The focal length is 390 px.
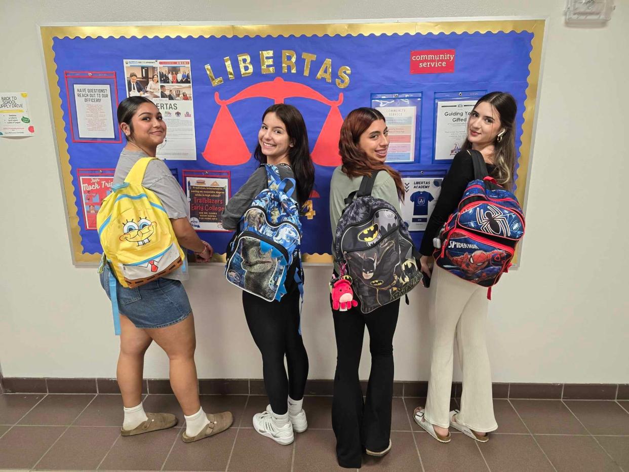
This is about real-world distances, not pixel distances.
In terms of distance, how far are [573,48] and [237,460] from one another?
8.00 feet

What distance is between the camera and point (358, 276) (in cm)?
149

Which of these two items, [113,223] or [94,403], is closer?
[113,223]

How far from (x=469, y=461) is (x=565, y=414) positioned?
2.31ft

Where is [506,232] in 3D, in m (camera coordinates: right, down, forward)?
(0.74, -0.01, 1.53)

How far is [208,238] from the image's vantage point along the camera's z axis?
2.05m

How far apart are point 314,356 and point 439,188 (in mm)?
1123

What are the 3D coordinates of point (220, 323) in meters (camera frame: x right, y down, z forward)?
(-0.52, 0.48, 2.18)

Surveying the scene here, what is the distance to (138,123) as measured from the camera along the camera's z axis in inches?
65.4

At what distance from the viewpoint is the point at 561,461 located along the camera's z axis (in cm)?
180

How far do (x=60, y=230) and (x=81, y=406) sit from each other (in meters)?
0.98

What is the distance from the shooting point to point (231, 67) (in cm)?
186

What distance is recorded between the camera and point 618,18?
5.87 ft

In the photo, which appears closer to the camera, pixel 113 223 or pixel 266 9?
pixel 113 223

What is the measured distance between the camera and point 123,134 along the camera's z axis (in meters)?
1.94

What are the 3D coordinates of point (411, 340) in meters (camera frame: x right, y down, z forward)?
(0.53, 0.57, 2.16)

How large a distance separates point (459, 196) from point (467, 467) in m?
1.21

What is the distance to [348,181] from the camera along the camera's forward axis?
1613 mm

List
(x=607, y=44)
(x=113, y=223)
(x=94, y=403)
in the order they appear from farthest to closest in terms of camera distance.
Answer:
(x=94, y=403) → (x=607, y=44) → (x=113, y=223)

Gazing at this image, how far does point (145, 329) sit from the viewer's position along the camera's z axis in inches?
69.4

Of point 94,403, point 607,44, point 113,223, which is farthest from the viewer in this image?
point 94,403

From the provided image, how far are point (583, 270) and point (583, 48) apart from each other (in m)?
1.09

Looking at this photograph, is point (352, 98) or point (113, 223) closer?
point (113, 223)
